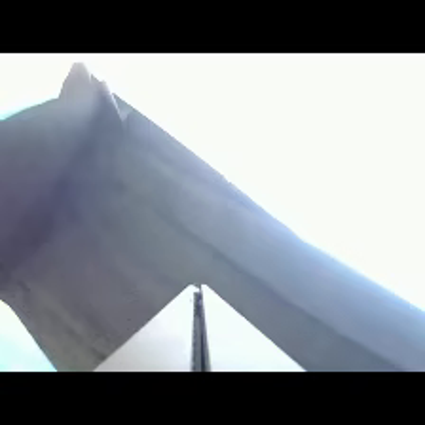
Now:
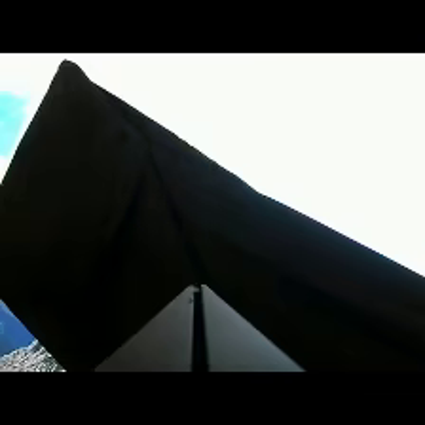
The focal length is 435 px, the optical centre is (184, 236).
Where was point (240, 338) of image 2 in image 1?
on the gripper
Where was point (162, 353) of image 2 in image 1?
on the gripper
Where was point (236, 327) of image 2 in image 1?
on the gripper
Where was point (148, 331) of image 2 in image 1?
on the gripper
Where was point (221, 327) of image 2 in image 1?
on the gripper
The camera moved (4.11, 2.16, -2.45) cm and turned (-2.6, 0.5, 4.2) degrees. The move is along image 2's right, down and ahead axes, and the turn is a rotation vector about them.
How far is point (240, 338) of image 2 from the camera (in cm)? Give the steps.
Match in image 1: it moves with the camera, so can't triangulate
Estimated depth ≈ 14.3 cm
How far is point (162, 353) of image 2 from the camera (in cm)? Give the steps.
Match in image 1: it moves with the camera, so can't triangulate
Estimated depth ≈ 13.1 cm
